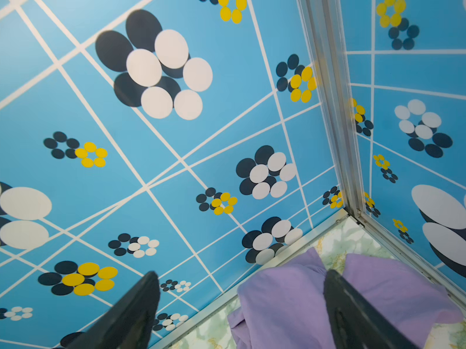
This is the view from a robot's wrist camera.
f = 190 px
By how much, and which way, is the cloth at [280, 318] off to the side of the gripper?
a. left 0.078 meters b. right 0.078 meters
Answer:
b
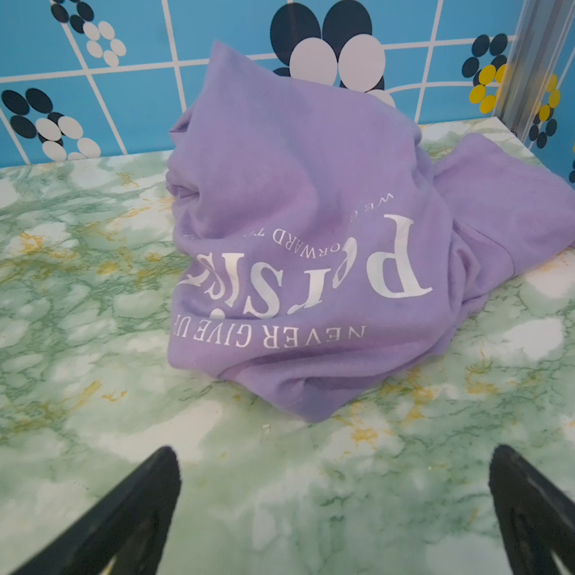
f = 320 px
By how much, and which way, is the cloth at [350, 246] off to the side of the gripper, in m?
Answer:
right 0.014 meters
